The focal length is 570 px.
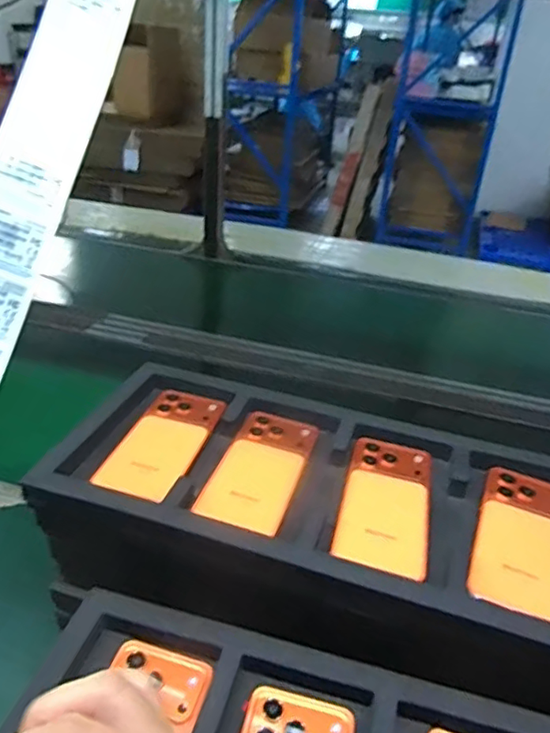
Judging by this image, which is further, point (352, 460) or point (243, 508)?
point (352, 460)

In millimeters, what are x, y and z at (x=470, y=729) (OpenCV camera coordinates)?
(139, 259, 405)

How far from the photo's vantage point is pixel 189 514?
1.543ft

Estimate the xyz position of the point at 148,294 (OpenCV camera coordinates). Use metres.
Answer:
(-0.373, -0.213, 1.675)

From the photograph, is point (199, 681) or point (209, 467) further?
point (209, 467)

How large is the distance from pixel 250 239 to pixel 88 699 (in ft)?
6.272

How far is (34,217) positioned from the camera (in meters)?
0.318

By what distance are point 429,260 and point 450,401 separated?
3.073 ft

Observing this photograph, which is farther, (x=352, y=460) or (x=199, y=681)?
(x=352, y=460)

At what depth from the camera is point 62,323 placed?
1084 mm

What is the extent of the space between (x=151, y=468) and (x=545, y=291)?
160.4 cm

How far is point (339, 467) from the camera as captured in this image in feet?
1.780

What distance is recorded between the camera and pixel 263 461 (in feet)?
1.784

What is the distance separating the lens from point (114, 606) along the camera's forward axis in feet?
1.492

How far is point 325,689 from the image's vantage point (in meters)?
0.423

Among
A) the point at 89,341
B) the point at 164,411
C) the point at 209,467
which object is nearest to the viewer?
the point at 209,467

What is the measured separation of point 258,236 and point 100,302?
63.8cm

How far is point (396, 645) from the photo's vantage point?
1.438 feet

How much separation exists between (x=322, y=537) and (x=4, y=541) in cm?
58.8

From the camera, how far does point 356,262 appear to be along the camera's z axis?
1.748 m

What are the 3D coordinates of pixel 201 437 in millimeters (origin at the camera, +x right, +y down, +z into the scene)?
(-73, 71, 569)

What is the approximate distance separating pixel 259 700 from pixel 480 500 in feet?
0.843

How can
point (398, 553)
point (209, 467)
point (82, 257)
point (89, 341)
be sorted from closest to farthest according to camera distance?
1. point (398, 553)
2. point (209, 467)
3. point (89, 341)
4. point (82, 257)
